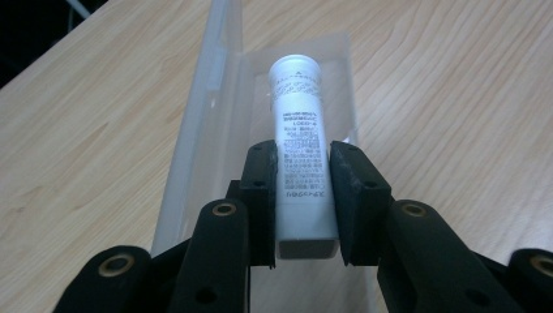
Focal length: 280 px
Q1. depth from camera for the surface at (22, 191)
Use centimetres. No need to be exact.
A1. 23 centimetres.

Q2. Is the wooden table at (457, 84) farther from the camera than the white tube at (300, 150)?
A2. Yep.

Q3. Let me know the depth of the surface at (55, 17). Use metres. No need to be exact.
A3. 1.41 metres.

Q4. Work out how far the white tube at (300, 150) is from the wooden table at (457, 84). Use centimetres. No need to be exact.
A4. 12 centimetres.

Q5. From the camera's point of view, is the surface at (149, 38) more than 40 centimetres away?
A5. Nope.

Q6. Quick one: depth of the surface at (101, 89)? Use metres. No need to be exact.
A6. 0.27 metres.

